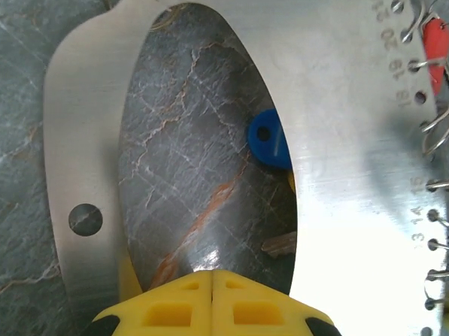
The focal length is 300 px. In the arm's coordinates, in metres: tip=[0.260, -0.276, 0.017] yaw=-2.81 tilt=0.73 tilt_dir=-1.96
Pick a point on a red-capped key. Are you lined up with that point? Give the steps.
Red-capped key: pixel (435, 31)
Spot straight below the gripper: (198, 278)
Offset right in the picture ≈ 0.155 m
Offset up in the picture ≈ 0.123 m
Picture right, in the arm's axes = (cos(yaw), sin(yaw)) = (cos(-2.81), sin(-2.81)) = (-0.946, -0.326)
Picture up, in the arm's axes = (-sin(yaw), cos(yaw)) = (0.326, -0.946)
Move = offset right × picture right + offset up × picture up = 0.155 × (-0.946, -0.326) + 0.123 × (0.326, -0.946) = (-0.107, -0.167) m
Target = tip + move = (0.260, -0.276) + (-0.107, -0.167) = (0.153, -0.443) m
Length of the move = √((-0.107)² + (-0.167)²) = 0.198 m
Lined up (within 0.02 m)? 0.198 ≥ 0.02, so no
